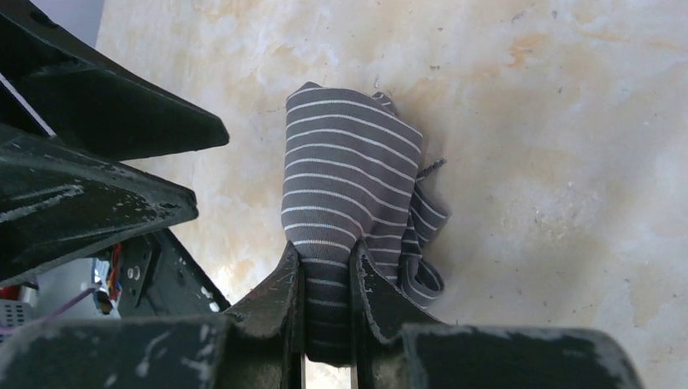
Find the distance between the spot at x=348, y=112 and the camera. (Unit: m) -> The camera is 0.139 m from the spot at x=348, y=112.
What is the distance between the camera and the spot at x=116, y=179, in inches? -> It's roughly 4.5 in from the lens.
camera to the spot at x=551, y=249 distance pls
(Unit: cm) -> It's roughly 13.3 cm from the lens.
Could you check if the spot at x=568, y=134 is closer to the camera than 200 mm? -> Yes
